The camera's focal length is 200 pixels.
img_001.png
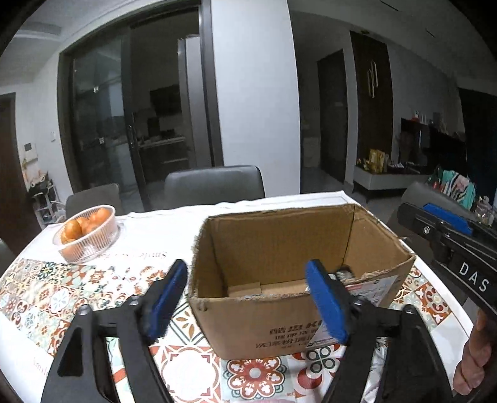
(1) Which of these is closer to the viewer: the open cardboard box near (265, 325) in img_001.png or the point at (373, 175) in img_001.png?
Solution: The open cardboard box near (265, 325) in img_001.png
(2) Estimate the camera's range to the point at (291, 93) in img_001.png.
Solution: 1.23 m
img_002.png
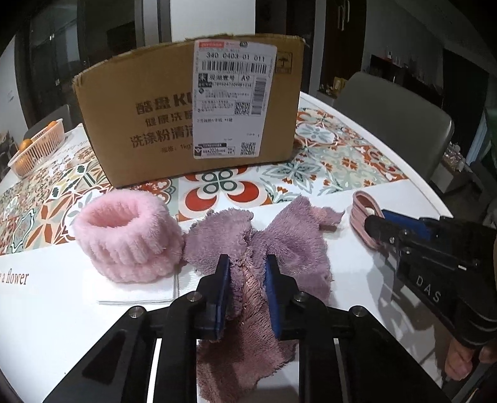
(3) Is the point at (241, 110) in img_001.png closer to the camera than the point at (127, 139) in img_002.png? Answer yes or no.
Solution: No
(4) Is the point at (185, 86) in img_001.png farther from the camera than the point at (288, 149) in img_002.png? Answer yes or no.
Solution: Yes
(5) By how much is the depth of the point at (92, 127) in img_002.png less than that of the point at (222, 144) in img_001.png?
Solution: 1.21 m
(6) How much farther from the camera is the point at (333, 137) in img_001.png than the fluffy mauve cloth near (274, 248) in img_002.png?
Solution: 2.70 m
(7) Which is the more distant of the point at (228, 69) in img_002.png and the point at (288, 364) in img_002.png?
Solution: The point at (228, 69) in img_002.png
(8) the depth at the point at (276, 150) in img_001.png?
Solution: 1.40 m
